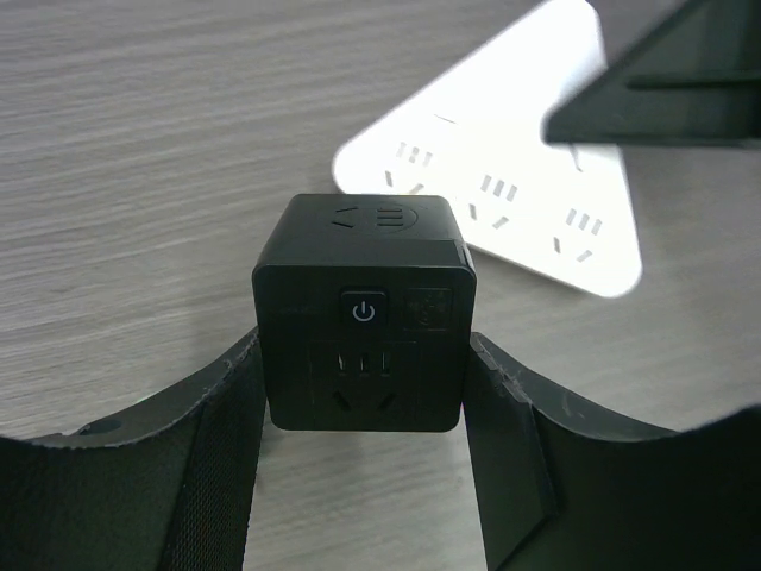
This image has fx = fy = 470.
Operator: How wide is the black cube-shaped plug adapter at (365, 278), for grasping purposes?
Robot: 0.056 meters
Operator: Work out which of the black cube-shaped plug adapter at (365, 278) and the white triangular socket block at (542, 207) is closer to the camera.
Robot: the black cube-shaped plug adapter
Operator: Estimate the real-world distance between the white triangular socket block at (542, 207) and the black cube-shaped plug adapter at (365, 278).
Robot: 0.129 meters
